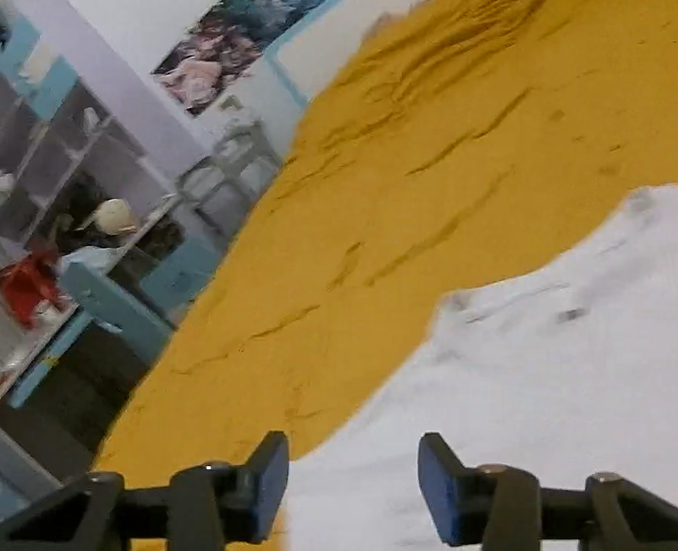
> Along the viewing direction, how far away is point column 105, row 180, in mm? Answer in JSON.
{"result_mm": 2303}
> Along the viewing direction, how far away is point column 8, row 402, in mm? Answer in JSON.
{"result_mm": 1842}
> Along the viewing direction, how far away is point column 530, row 21, in mm? Answer in JSON.
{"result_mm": 1167}
> Along the viewing direction, how far away is point column 574, row 279, in mm? Answer in JSON.
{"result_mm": 341}
> Along the viewing direction, how far away is point column 25, row 473, in mm? Answer in JSON.
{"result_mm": 1912}
> Along the viewing direction, how far away is point column 617, row 54, in mm? Answer in JSON.
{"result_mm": 663}
